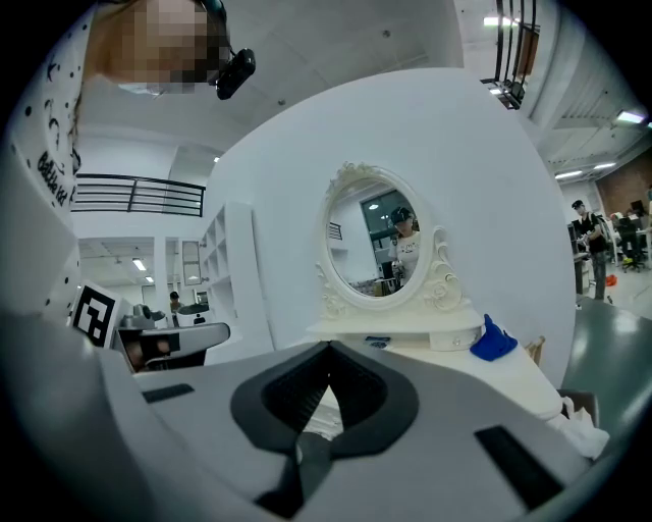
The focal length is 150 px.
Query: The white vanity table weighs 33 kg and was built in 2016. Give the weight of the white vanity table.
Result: The white vanity table weighs 33 kg.
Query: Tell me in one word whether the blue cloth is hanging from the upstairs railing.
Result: No
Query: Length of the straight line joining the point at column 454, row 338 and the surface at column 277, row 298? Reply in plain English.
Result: The direct distance between the point at column 454, row 338 and the surface at column 277, row 298 works out to 43 in.
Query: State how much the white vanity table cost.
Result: Can't tell from the photo.
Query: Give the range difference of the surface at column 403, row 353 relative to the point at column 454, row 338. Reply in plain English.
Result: The range offset of the surface at column 403, row 353 beyond the point at column 454, row 338 is 4 in.
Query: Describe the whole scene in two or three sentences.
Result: A gripper with dark jaws points toward a white vanity table with an ornate mirror, set against a curved white wall. A person wearing headgear stands close by with their face pixelated, and other people are visible in the background. The room is a bright, open indoor space with ceiling lights and a black railing on an upper level.
